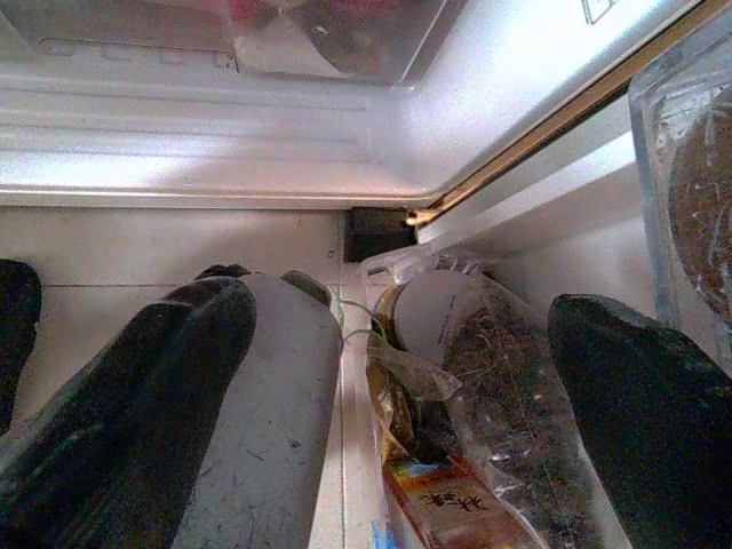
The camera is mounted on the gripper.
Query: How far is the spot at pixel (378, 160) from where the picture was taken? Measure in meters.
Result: approximately 0.487 meters
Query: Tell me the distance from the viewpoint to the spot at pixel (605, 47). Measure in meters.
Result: approximately 0.232 meters
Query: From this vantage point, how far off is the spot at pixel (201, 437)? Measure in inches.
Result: approximately 3.2 inches
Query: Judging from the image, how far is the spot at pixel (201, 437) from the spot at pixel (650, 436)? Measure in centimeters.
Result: approximately 7.3 centimeters
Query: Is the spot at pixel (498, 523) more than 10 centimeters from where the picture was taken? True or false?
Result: true
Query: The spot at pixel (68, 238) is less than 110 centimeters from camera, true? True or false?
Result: true
